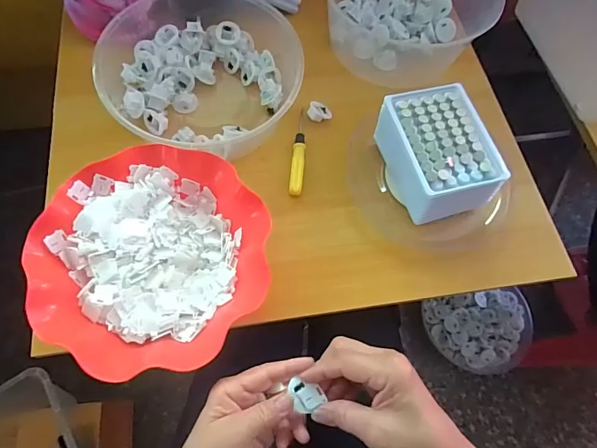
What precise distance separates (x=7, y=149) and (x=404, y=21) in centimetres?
98.5

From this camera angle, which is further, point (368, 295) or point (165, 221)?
point (368, 295)

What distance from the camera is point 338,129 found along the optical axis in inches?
20.60

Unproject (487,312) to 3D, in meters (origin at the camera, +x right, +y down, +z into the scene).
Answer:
(0.421, 0.195, 0.944)

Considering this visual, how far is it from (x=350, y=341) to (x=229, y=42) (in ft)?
1.347

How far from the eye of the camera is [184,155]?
1.408 ft

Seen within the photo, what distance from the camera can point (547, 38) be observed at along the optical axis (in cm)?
62.3

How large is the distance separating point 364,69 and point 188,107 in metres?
0.256

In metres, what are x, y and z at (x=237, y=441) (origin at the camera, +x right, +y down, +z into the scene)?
(-0.050, 0.173, 0.333)

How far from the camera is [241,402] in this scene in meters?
0.358

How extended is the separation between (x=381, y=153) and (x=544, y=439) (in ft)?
2.767

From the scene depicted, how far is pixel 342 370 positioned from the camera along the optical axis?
0.332 meters

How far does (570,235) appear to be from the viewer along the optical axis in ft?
3.919

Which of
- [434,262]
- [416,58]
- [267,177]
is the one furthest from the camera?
[416,58]

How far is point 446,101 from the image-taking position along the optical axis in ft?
1.512

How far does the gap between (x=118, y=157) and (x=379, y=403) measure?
338 mm

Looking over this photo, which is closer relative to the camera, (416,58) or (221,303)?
(221,303)

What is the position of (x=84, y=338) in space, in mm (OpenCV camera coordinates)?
(-195, 103, 367)

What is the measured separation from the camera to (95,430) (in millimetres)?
668

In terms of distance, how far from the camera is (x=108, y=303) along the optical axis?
0.383 metres

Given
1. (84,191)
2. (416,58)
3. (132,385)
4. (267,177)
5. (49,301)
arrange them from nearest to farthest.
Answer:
1. (49,301)
2. (84,191)
3. (267,177)
4. (416,58)
5. (132,385)

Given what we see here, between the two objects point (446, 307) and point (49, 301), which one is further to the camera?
point (446, 307)

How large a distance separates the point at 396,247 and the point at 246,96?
0.277m
